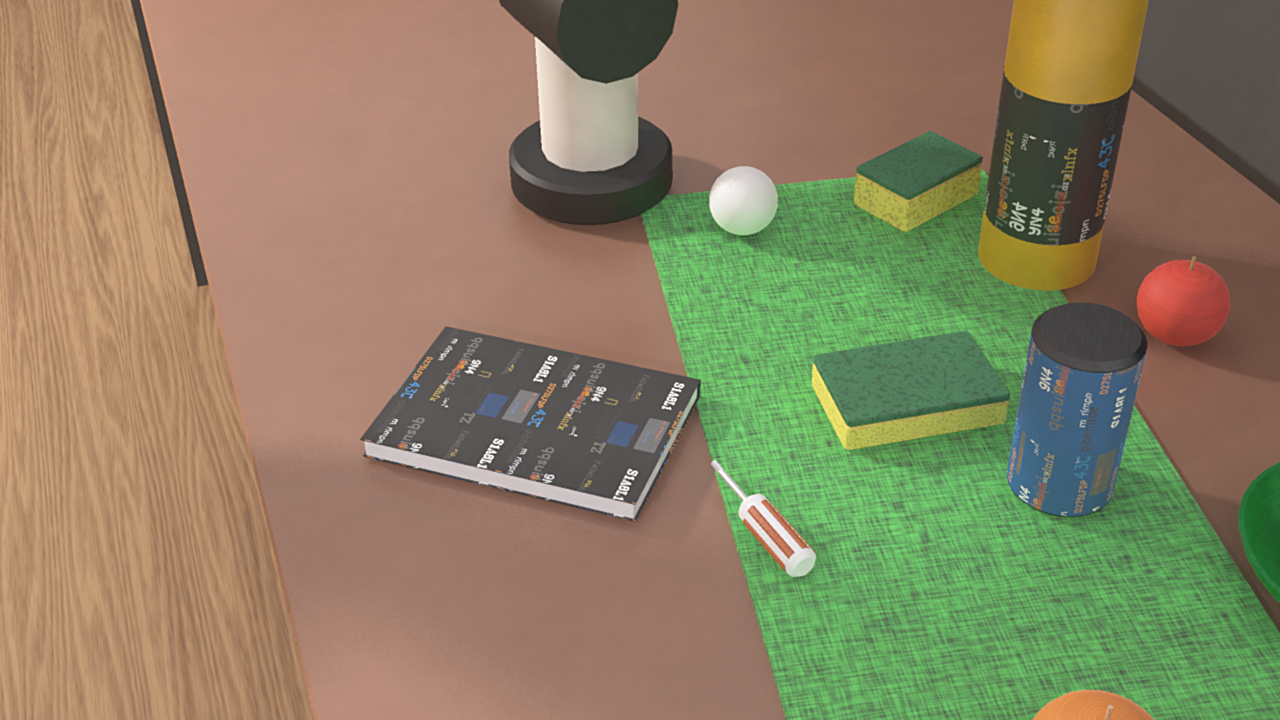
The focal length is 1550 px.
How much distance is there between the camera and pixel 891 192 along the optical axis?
1.20 metres

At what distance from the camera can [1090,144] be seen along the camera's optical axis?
1073 millimetres

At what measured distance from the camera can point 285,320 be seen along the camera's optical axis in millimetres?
1138

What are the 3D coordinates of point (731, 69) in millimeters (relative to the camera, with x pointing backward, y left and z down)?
(-1437, -85, -269)

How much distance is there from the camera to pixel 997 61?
1441mm

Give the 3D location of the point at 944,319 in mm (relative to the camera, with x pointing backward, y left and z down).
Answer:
(-1121, -220, -29)

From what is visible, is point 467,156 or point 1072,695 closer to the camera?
point 1072,695

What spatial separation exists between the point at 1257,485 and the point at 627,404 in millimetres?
393

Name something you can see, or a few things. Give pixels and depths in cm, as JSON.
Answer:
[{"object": "book", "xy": [535, 422], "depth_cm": 101.4}, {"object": "ball", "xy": [743, 200], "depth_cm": 117.6}]

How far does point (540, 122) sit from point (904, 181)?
0.29 metres

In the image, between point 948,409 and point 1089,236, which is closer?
point 948,409

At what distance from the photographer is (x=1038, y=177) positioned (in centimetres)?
109.3

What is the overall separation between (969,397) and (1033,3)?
266mm

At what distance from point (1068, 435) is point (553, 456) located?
1.040 feet

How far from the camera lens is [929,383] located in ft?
3.35

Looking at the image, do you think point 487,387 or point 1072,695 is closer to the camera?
point 1072,695

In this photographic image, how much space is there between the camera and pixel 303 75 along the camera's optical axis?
144.1cm

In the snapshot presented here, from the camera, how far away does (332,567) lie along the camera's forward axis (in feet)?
3.08
